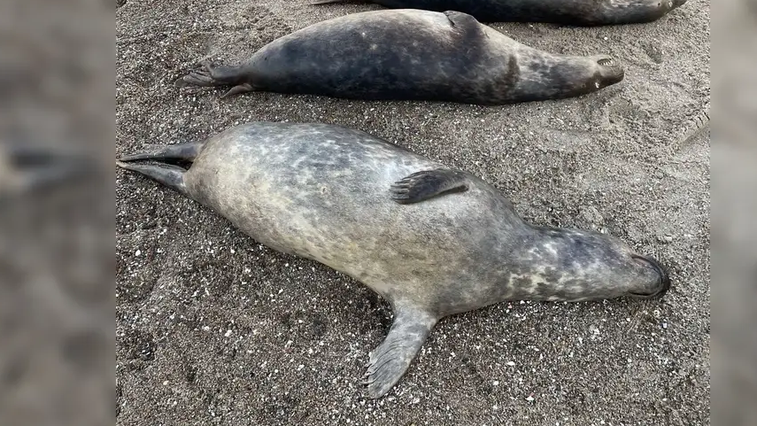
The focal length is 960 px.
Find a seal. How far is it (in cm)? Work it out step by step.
Location: (395, 228)
Edges: (122, 159), (658, 296)
Size in pixels = sqrt((658 - 122)^2 + (296 - 159)^2) = 553 px
Actual size: about 150.0 cm
Distance from the camera = focal length * actual size / size in pixels = 960 * 150.0 / 553 = 260.4 cm
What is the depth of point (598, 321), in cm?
255.2
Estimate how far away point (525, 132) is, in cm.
314.7
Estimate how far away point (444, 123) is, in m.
3.179
